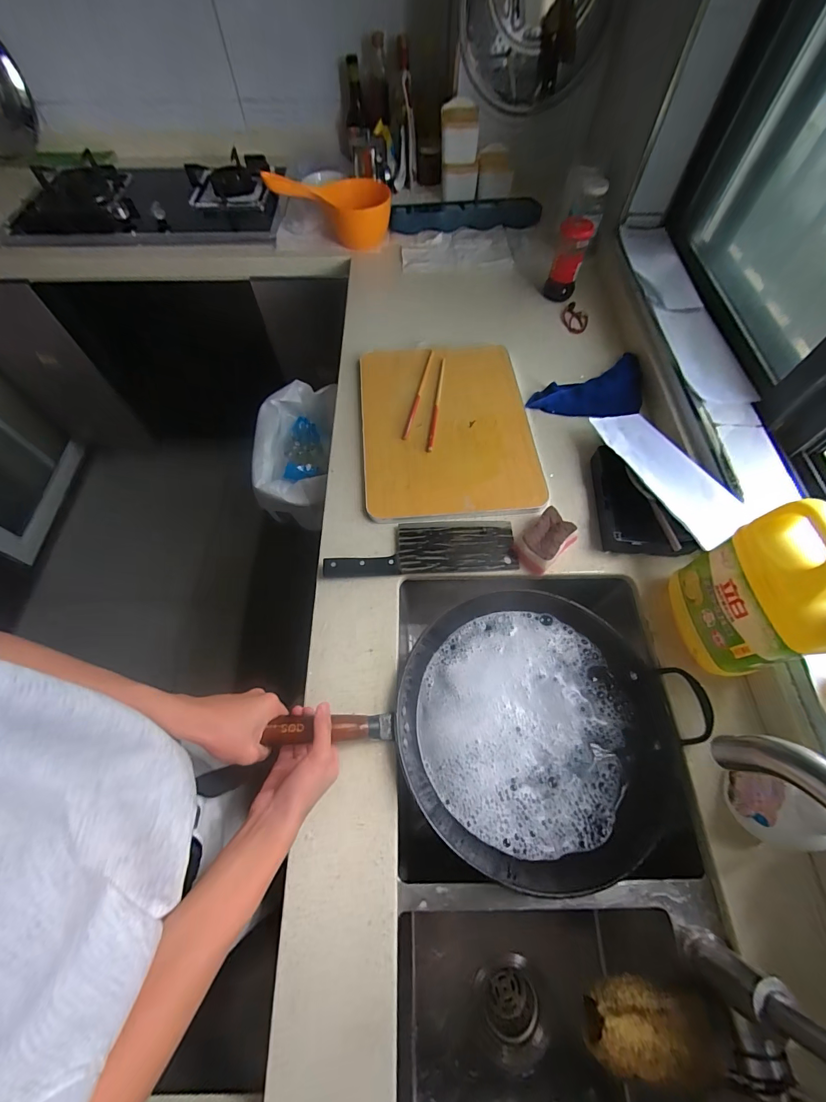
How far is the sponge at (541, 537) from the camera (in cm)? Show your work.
Edges: (571, 522), (526, 571)
True span parallel to the image plane ≈ 10.1 cm
Span in pixels = √((571 − 526)² + (571 − 522)²) = 67 px
Focal length ≈ 400 px
Distance from the camera = focal length × true span / span in pixels = 400 × 10.1 / 67 = 60.3 cm
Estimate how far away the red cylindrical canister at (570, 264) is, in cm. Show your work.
Edges: (582, 216), (552, 301)
True span parallel to the image plane ≈ 19.6 cm
Span in pixels = √((582 − 552)² + (301 − 216)²) = 90 px
Distance from the camera = focal length × true span / span in pixels = 400 × 19.6 / 90 = 87.1 cm
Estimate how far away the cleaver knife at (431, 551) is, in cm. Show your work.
Edges: (322, 560), (515, 553)
True span parallel to the image plane ≈ 29.6 cm
Span in pixels = √((515 − 322)² + (560 − 553)²) = 193 px
Distance from the camera = focal length × true span / span in pixels = 400 × 29.6 / 193 = 61.3 cm
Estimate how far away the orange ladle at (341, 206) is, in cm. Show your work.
Edges: (264, 183), (390, 191)
True span parallel to the image plane ≈ 30.8 cm
Span in pixels = √((390 − 264)² + (191 − 183)²) = 126 px
Distance from the camera = focal length × true span / span in pixels = 400 × 30.8 / 126 = 97.8 cm
